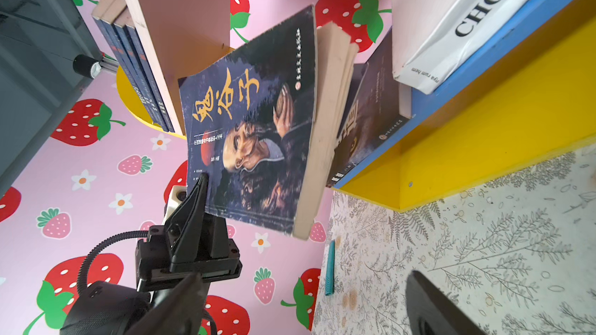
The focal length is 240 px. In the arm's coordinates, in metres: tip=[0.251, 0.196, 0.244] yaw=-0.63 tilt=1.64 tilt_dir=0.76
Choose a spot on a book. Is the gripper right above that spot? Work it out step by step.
Book: pixel (262, 105)
Going straight down, the gripper lands: below the picture
Error right in the picture: about 0.043 m
Error up in the picture: about 0.096 m
Picture right, in the arm's axes = (cos(yaw), sin(yaw)) = (cos(-0.63), sin(-0.63)) = (0.808, -0.589)
Picture up, in the arm's axes = (-sin(yaw), cos(yaw)) = (0.589, 0.808)
Move = error right * picture right + error up * picture up = 0.043 * (0.808, -0.589) + 0.096 * (0.589, 0.808) = (0.091, 0.052) m
Goal = tip + move = (0.251, 0.196) + (0.091, 0.052) = (0.342, 0.248) m
Distance to move = sqrt(0.091^2 + 0.052^2) = 0.105 m
Lined up (within 0.02 m)? 0.105 >= 0.02, so no
